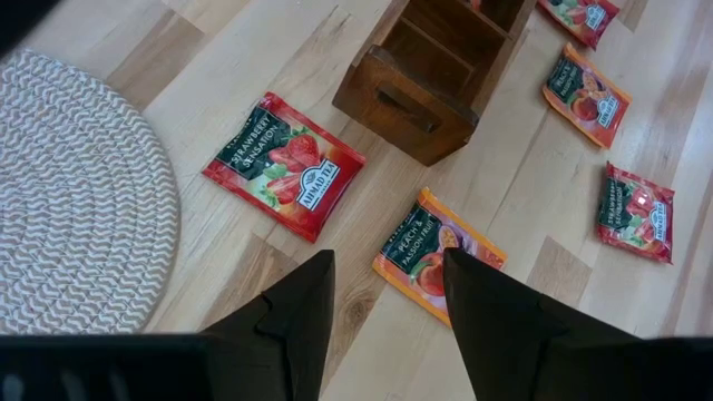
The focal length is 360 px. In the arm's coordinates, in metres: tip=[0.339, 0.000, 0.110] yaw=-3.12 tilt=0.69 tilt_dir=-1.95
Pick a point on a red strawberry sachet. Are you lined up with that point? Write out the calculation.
Red strawberry sachet: pixel (284, 166)
Going straight down, the gripper lands at: (317, 286)
Gap right in the picture ~ -0.025 m
Gap up in the picture ~ 0.069 m
Picture right, in the arm's axes = (cos(yaw), sin(yaw)) = (cos(-3.12), sin(-3.12)) = (-1.000, -0.022)
Picture up, in the arm's axes = (-sin(yaw), cos(yaw)) = (0.022, -1.000)
Move = gap right * picture right + gap up * picture up = -0.025 * (-1.000, -0.022) + 0.069 * (0.022, -1.000) = (0.027, -0.068) m
Target = tip + move = (0.339, 0.000) + (0.027, -0.068) = (0.366, -0.068) m
Length of the move = sqrt(0.027**2 + (-0.068)**2) = 0.073 m
Lined up (within 0.02 m)? 0.073 >= 0.02, so no
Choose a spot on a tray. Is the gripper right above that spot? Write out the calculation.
Tray: pixel (407, 101)
Going straight down, the gripper lands at: (317, 286)
Gap right in the picture ~ 0.034 m
Gap up in the picture ~ 0.095 m
Picture right, in the arm's axes = (cos(yaw), sin(yaw)) = (cos(-3.12), sin(-3.12)) = (-1.000, -0.022)
Picture up, in the arm's axes = (-sin(yaw), cos(yaw)) = (0.022, -1.000)
Move = gap right * picture right + gap up * picture up = 0.034 * (-1.000, -0.022) + 0.095 * (0.022, -1.000) = (-0.032, -0.096) m
Target = tip + move = (0.339, 0.000) + (-0.032, -0.096) = (0.307, -0.096) m
Length of the move = sqrt((-0.032)**2 + (-0.096)**2) = 0.101 m
Lined up (within 0.02 m)? 0.101 >= 0.02, so no
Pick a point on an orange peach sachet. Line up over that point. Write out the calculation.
Orange peach sachet: pixel (435, 255)
Going straight down, the gripper lands at: (317, 286)
Gap right in the picture ~ 0.073 m
Gap up in the picture ~ 0.020 m
Picture right, in the arm's axes = (cos(yaw), sin(yaw)) = (cos(-3.12), sin(-3.12)) = (-1.000, -0.022)
Picture up, in the arm's axes = (-sin(yaw), cos(yaw)) = (0.022, -1.000)
Move = gap right * picture right + gap up * picture up = 0.073 * (-1.000, -0.022) + 0.020 * (0.022, -1.000) = (-0.073, -0.022) m
Target = tip + move = (0.339, 0.000) + (-0.073, -0.022) = (0.266, -0.022) m
Length of the move = sqrt((-0.073)**2 + (-0.022)**2) = 0.076 m
Lined up to begin with (within 0.02 m)? 0.076 >= 0.02, so no
